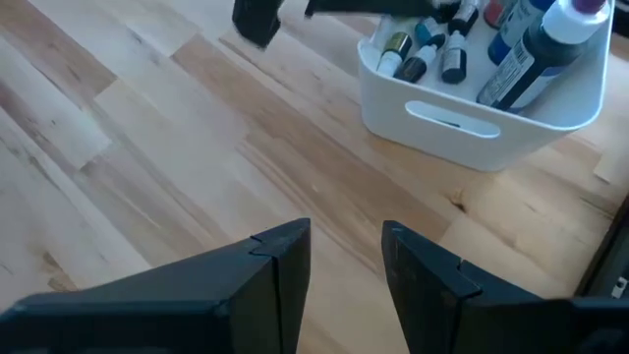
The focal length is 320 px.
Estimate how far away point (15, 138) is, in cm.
27.4
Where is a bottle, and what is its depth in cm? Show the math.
Position in the image: (551, 45)
Edge pixels: (525, 34), (562, 71)
Apparent span = sqrt((562 - 525)^2 + (71 - 34)^2) = 52 px
Actual span ≈ 3.1 cm
Distance from the camera = focal length * actual span / apparent span = 320 * 3.1 / 52 = 19.1 cm
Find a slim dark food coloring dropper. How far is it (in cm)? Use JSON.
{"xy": [398, 45], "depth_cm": 26.1}
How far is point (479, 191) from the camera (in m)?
0.242
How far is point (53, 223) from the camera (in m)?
0.245
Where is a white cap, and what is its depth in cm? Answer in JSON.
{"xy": [571, 26], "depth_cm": 17.2}
